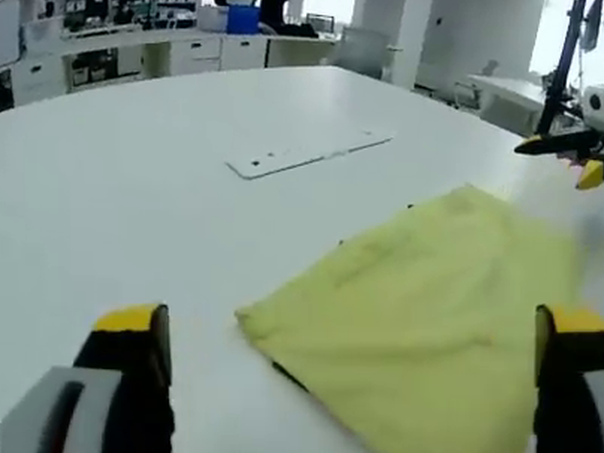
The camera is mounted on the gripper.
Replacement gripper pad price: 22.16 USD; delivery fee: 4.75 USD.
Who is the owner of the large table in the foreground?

The photo does not show who owns the table.

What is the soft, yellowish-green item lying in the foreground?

A piece of cloth

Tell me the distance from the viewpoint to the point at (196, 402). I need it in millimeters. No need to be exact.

Around 164 millimeters.

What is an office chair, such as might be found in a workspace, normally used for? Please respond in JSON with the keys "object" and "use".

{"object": "office chair", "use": "sitting at a desk or table"}

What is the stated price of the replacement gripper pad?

22.16 USD

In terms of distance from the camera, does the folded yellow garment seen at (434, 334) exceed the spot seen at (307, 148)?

No.

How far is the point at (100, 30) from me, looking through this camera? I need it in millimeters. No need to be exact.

Around 2909 millimeters.

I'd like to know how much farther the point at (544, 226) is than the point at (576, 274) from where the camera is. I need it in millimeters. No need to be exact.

Around 82 millimeters.

